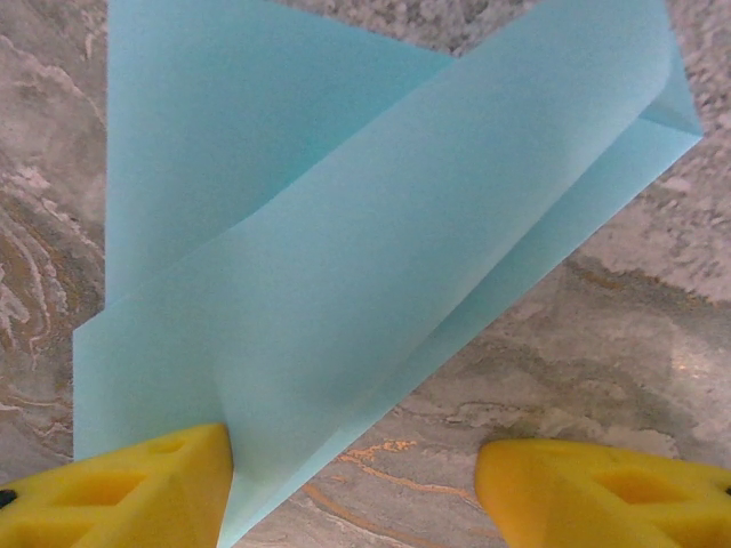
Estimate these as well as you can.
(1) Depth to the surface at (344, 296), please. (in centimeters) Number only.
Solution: 7.8
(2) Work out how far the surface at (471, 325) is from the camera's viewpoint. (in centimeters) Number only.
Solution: 7.6
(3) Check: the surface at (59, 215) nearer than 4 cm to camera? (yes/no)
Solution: no
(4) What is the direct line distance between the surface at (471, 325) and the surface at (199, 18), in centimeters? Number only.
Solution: 6.4
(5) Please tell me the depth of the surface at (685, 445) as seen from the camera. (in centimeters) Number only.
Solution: 7.8
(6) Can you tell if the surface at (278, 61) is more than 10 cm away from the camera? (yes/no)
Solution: no
